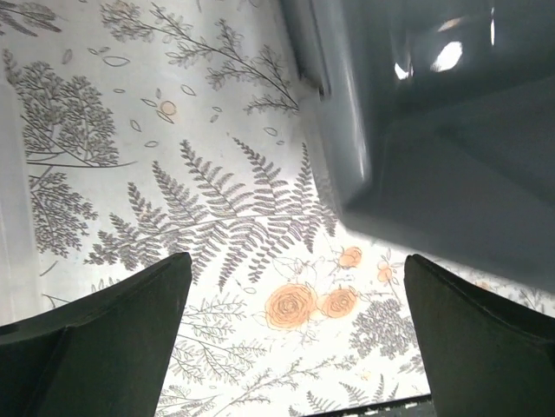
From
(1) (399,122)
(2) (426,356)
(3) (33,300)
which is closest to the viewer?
(2) (426,356)

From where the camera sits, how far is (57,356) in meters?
0.070

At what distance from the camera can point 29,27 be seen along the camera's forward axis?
175mm

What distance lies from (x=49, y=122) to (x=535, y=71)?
0.302 meters

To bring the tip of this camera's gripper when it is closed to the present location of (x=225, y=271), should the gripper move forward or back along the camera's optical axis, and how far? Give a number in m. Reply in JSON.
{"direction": "forward", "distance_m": 0.099}

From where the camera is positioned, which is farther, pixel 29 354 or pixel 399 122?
pixel 399 122

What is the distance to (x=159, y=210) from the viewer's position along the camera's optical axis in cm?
22.1

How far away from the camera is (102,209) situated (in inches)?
8.35

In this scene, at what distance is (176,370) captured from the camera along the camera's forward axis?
0.264m

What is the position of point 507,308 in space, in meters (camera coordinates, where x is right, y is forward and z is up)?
(0.056, 0.087, -0.025)

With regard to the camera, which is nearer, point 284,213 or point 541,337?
point 541,337

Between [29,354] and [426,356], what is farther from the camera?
[426,356]

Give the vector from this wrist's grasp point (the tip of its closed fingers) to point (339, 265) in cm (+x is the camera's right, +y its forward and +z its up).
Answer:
(3.8, 12.5, -2.2)

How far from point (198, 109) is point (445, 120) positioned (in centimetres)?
16.1

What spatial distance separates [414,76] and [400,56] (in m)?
0.017

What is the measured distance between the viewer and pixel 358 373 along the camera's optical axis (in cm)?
32.3

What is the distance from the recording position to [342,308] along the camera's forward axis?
29.1cm

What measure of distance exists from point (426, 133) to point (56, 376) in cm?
23.5

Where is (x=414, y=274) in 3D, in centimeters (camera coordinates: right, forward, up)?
(5.1, 13.5, -2.4)

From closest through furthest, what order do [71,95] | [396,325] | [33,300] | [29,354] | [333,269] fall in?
[29,354]
[71,95]
[33,300]
[333,269]
[396,325]

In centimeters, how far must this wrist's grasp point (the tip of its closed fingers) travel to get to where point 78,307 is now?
8.0

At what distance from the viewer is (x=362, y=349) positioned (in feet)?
1.027

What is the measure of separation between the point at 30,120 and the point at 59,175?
0.094 ft

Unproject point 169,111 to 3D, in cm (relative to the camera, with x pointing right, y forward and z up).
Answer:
(-5.7, 20.4, 5.2)

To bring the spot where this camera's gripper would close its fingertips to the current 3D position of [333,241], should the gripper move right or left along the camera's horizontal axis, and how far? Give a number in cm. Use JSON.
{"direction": "right", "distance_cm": 3.2}

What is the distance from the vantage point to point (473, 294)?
9.6 centimetres

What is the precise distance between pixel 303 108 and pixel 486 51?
0.435 feet
